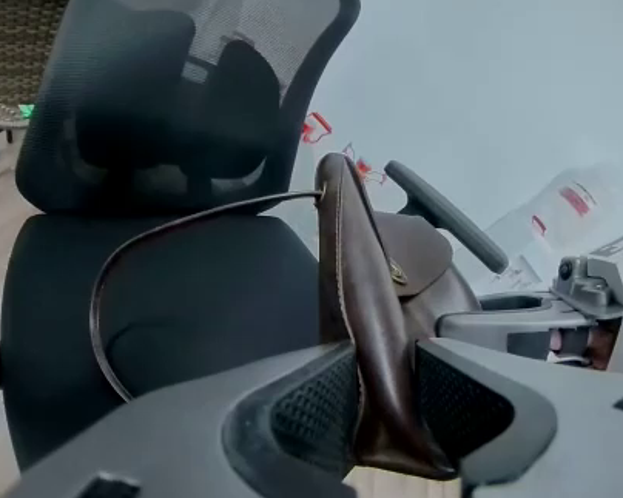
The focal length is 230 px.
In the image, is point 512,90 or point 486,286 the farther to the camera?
point 486,286

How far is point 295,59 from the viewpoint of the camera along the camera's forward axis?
37.8cm

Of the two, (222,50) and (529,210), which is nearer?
(222,50)

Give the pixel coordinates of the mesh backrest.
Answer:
(178, 70)

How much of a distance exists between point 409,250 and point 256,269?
0.287m

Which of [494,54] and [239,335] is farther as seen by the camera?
[494,54]

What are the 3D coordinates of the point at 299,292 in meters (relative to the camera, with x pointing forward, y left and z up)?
(0.412, 0.021, -0.075)

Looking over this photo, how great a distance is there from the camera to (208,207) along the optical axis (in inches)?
17.62

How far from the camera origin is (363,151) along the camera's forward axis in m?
0.872

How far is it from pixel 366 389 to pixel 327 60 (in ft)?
1.840

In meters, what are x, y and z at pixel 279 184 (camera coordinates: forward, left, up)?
(0.503, 0.071, 0.138)

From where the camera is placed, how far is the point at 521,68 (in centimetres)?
50.7

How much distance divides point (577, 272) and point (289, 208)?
84.8 cm

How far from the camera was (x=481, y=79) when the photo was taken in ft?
1.968

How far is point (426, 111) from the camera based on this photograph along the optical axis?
0.748 meters

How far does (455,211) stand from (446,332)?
218 mm

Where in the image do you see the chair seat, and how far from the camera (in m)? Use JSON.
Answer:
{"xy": [178, 299], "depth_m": 0.305}

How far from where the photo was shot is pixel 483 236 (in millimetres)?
262

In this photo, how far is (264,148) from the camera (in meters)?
0.439
